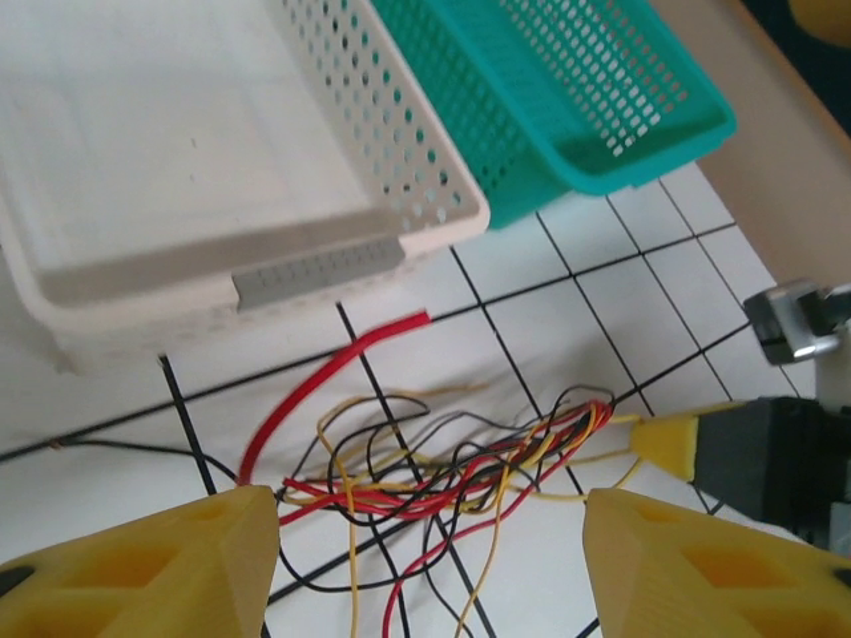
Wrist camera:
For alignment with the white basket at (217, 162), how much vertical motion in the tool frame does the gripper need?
Up by 18 millimeters
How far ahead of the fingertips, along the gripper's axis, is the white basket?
253 millimeters
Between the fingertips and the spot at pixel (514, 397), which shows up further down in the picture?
The fingertips
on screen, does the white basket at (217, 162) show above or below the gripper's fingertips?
Above
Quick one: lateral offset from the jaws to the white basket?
Left by 126 millimeters
